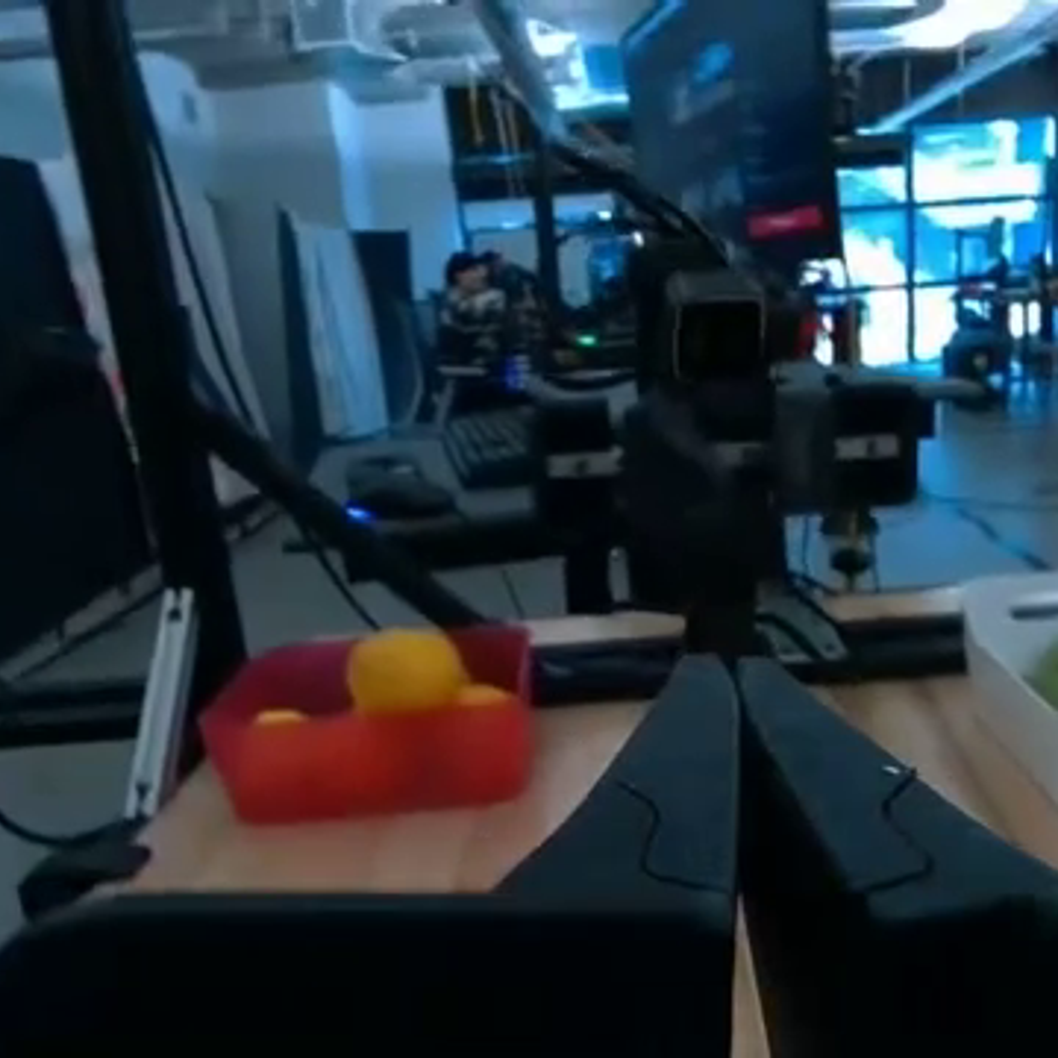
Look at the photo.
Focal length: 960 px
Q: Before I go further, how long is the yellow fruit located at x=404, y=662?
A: 6.6 centimetres.
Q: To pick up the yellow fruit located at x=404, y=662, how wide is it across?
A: 4.5 centimetres.
